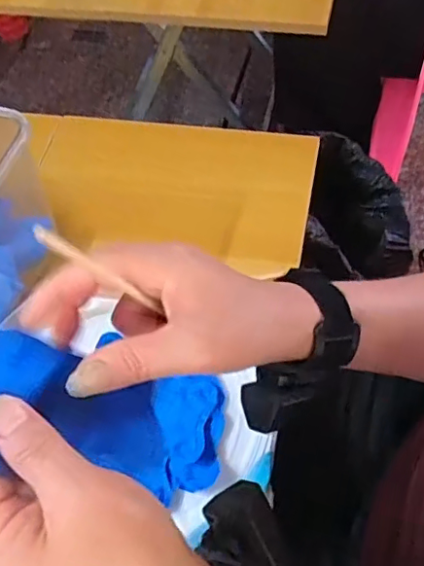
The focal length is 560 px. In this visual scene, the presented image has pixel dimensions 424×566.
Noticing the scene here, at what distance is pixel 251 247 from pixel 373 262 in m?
0.359

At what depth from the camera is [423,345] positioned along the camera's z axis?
1.193ft

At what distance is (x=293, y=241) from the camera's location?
55.3 cm

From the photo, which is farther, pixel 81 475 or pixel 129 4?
pixel 129 4

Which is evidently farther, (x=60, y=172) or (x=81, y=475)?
(x=60, y=172)

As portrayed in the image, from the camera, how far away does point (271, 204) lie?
0.553 meters

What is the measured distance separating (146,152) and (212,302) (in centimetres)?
33.1

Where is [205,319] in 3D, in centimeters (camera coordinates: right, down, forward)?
(-0.3, 1.9, 29.3)

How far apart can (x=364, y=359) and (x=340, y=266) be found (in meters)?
0.398

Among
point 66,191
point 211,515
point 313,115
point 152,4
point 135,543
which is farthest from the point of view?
point 313,115

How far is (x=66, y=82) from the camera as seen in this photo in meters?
1.375

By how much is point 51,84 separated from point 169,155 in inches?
36.87

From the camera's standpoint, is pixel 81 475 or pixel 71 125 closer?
pixel 81 475

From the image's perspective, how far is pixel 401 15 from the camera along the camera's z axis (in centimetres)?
76.7

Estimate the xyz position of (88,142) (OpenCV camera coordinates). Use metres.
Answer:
(-0.126, -0.147, 0.596)

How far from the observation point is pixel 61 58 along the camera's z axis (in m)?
1.403

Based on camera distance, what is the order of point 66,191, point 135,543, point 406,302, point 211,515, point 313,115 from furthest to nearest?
point 313,115 > point 66,191 > point 406,302 > point 211,515 > point 135,543

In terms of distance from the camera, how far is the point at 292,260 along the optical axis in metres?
0.550

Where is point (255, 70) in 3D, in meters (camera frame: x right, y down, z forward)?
(0.097, -0.471, 1.230)

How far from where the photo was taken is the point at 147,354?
0.947ft

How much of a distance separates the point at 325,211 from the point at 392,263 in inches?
5.17

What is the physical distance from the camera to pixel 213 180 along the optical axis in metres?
0.574
